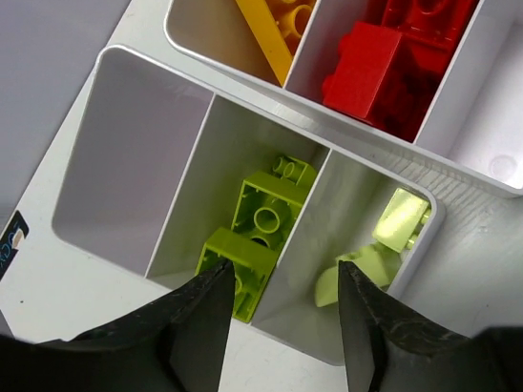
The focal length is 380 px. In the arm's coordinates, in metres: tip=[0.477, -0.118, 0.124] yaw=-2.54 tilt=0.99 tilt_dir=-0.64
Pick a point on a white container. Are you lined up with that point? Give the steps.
White container: pixel (168, 147)
Spot straight below the gripper: (364, 256)
Error right in the picture: about -0.087 m
Error up in the picture: about 0.063 m
Picture right, in the arm's axes = (cos(yaw), sin(yaw)) = (cos(-2.54), sin(-2.54)) = (-0.824, -0.566)
Picture up, in the arm's axes = (-sin(yaw), cos(yaw)) = (0.566, -0.824)
Move = error right * picture right + error up * picture up = -0.087 * (-0.824, -0.566) + 0.063 * (0.566, -0.824) = (0.107, -0.003) m
New position = tip + move = (0.477, -0.118) + (0.107, -0.003) = (0.584, -0.121) m
Distance to move = sqrt(0.107^2 + (-0.003)^2) = 0.107 m
Lined up (within 0.02 m)? 0.107 >= 0.02, so no
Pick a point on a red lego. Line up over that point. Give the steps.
Red lego: pixel (378, 87)
Spot straight below the gripper: (364, 256)
Error right in the picture: about 0.038 m
Error up in the picture: about 0.066 m
Picture right, in the arm's axes = (cos(yaw), sin(yaw)) = (cos(-2.54), sin(-2.54)) = (-0.824, -0.566)
Picture up, in the arm's axes = (-sin(yaw), cos(yaw)) = (0.566, -0.824)
Move = error right * picture right + error up * picture up = 0.038 * (-0.824, -0.566) + 0.066 * (0.566, -0.824) = (0.006, -0.076) m
New position = tip + move = (0.477, -0.118) + (0.006, -0.076) = (0.483, -0.194) m
Distance to move = sqrt(0.006^2 + (-0.076)^2) = 0.076 m
Lined up to begin with (within 0.02 m)? 0.076 >= 0.02, so no
